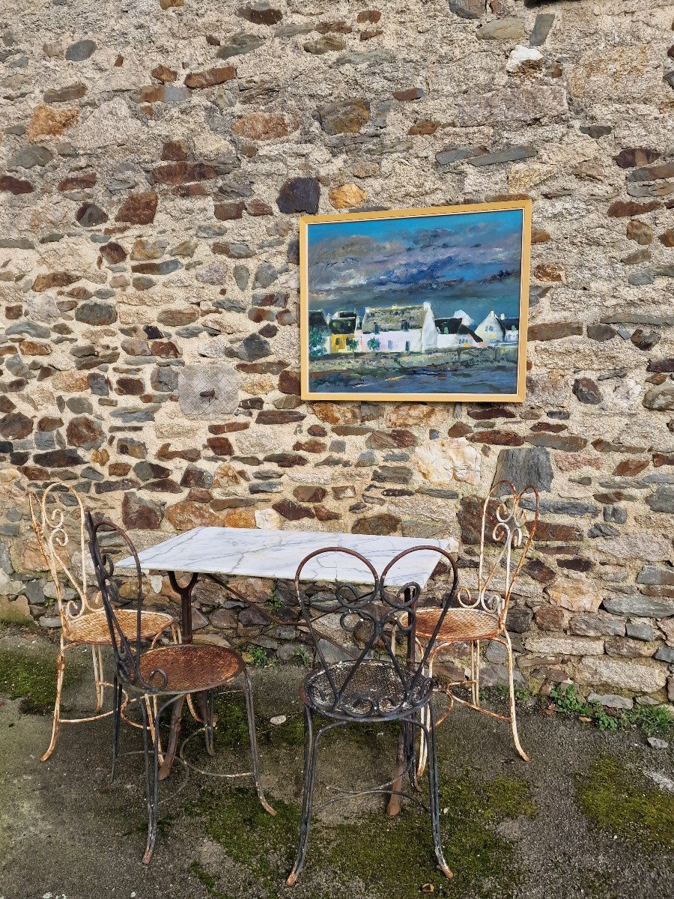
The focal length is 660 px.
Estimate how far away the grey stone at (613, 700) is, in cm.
266.6
